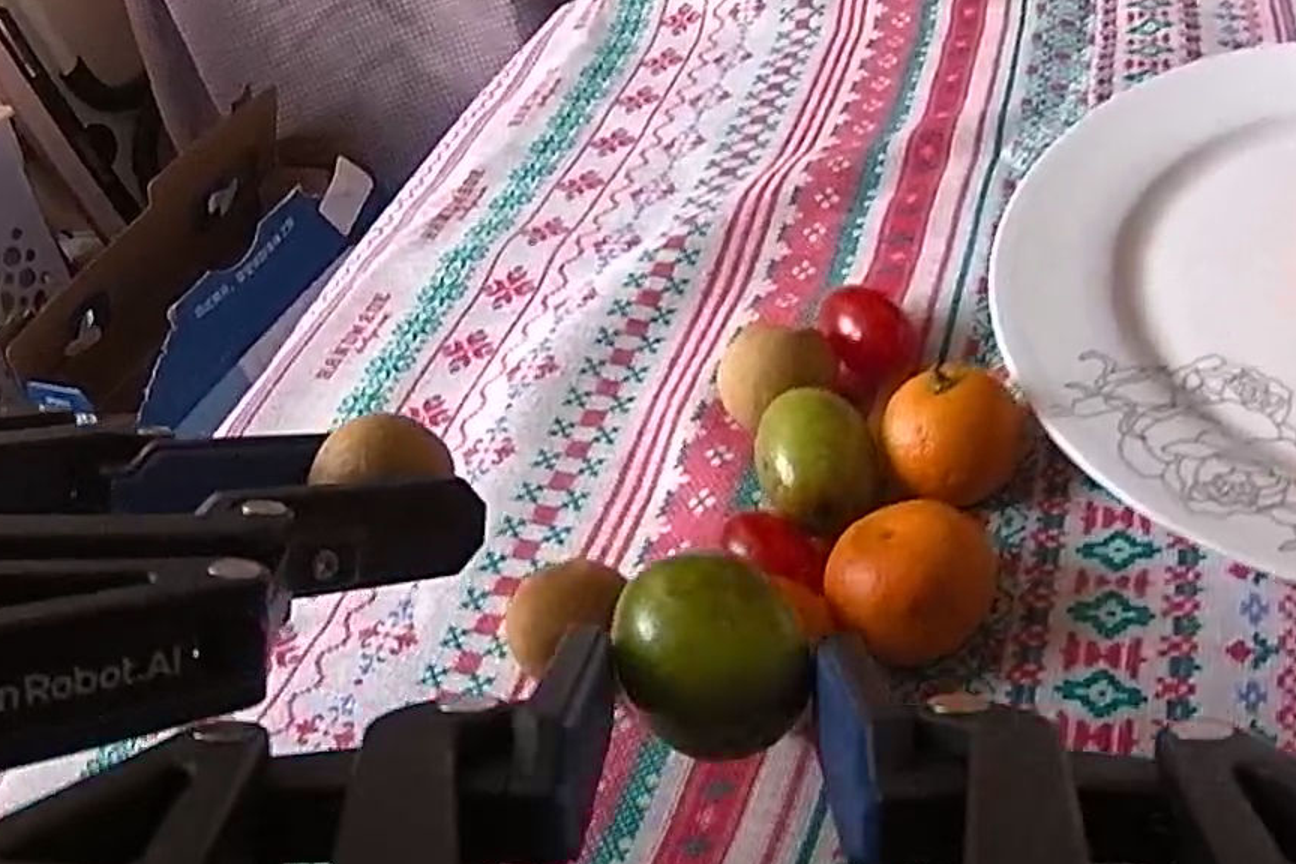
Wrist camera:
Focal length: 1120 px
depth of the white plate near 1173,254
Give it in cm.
26.7 centimetres
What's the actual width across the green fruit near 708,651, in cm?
2.4 centimetres
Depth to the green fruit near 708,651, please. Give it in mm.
140 millimetres
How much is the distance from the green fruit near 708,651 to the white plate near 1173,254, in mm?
187 millimetres
